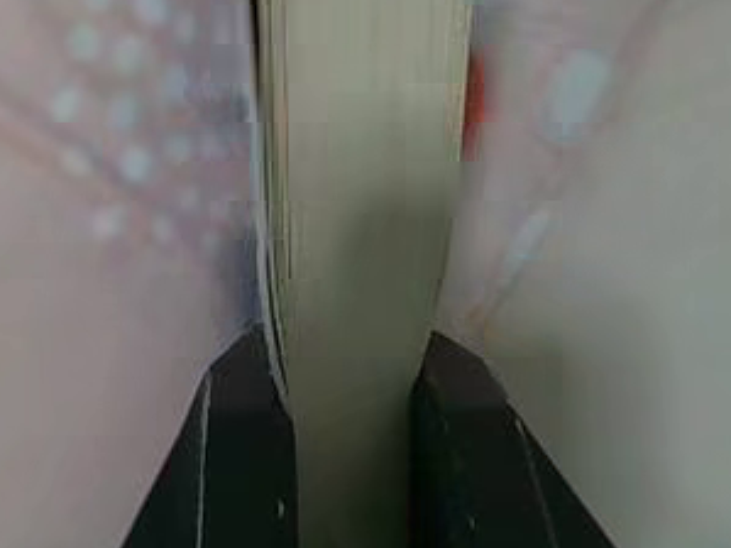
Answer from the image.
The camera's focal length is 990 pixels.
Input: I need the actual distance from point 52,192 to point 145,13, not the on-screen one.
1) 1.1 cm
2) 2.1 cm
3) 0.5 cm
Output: 2)
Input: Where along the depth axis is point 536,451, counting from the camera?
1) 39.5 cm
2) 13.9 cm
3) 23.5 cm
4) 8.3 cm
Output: 4)
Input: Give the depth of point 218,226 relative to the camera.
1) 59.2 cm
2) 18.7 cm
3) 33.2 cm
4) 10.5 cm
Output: 4)
